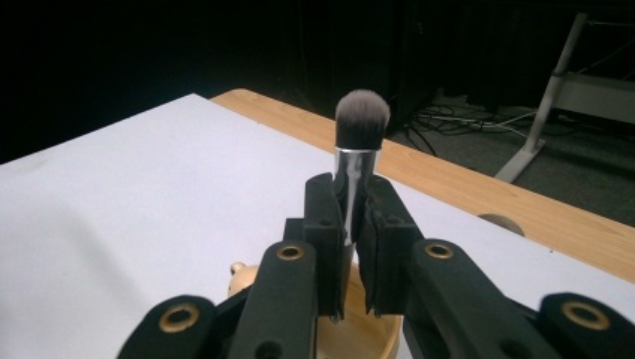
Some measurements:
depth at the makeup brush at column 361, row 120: 3.2 inches
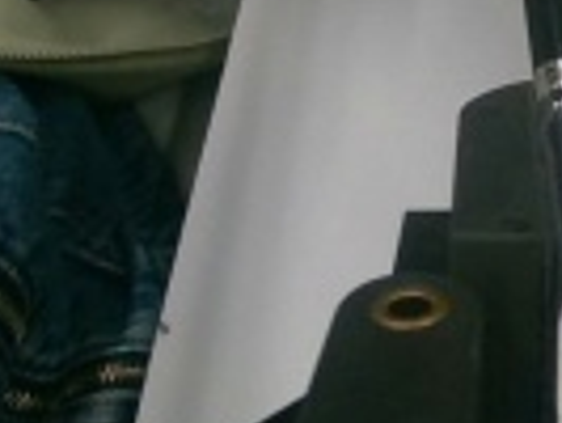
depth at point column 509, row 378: 3.0 inches
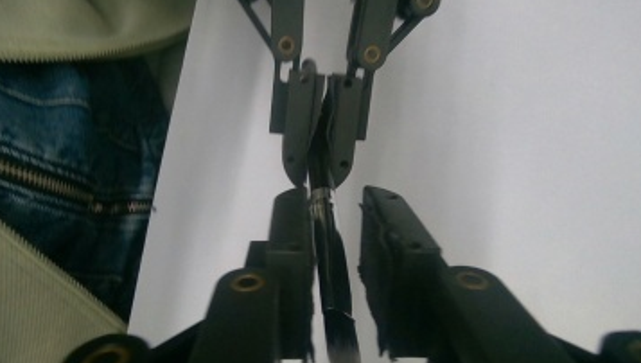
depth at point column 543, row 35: 11.1 inches
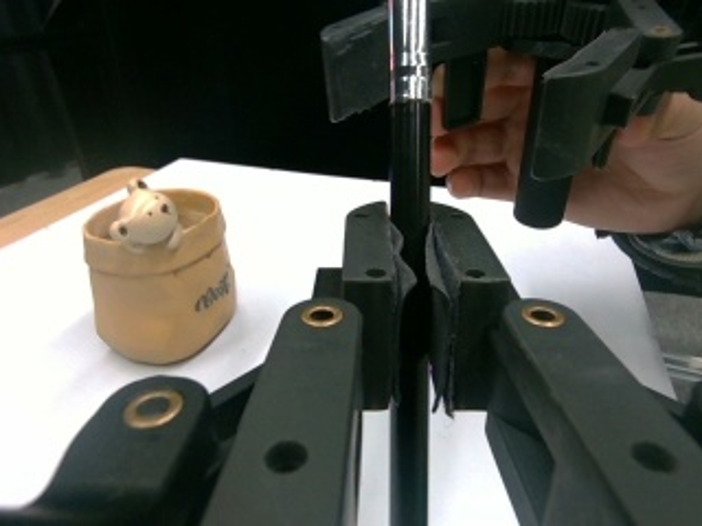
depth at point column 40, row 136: 90.0 inches
